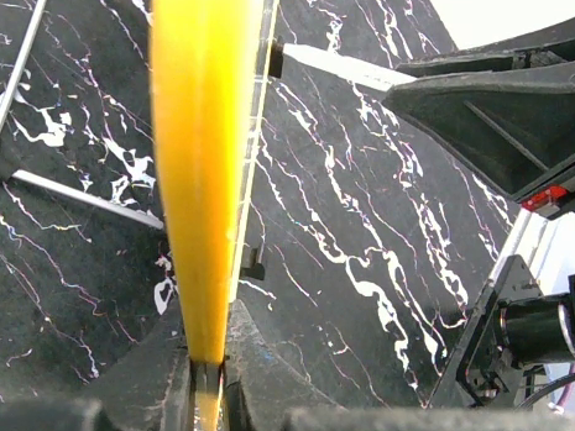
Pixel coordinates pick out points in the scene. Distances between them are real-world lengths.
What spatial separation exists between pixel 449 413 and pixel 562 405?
2.103 feet

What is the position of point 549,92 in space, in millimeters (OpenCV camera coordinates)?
(104, -49, 233)

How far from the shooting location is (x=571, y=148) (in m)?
0.248

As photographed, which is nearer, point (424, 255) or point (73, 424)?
point (73, 424)

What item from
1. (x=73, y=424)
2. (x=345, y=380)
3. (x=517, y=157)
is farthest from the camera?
(x=345, y=380)

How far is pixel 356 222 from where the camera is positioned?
1.436ft

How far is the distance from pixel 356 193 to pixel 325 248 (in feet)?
0.229

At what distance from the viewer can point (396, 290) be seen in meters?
0.446

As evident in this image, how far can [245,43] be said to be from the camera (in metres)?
0.051

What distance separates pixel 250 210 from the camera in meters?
0.360

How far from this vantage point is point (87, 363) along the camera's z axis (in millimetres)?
249

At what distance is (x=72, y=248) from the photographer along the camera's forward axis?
262 mm

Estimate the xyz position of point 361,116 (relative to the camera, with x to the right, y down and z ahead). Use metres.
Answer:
(0.063, -0.086, 0.488)

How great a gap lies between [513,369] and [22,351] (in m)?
0.448

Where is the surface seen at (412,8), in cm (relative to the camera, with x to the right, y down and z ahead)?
(13.5, -22.9, 62.5)

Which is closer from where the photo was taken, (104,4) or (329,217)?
(104,4)

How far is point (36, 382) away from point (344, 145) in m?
0.309

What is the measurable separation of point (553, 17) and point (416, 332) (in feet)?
1.337

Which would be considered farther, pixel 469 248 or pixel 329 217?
pixel 469 248

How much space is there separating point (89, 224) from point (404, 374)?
0.273m

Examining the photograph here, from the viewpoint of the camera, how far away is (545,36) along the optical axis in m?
0.252

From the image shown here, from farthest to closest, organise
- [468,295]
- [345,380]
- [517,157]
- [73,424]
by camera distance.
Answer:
1. [468,295]
2. [345,380]
3. [517,157]
4. [73,424]

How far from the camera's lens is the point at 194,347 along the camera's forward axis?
93 millimetres
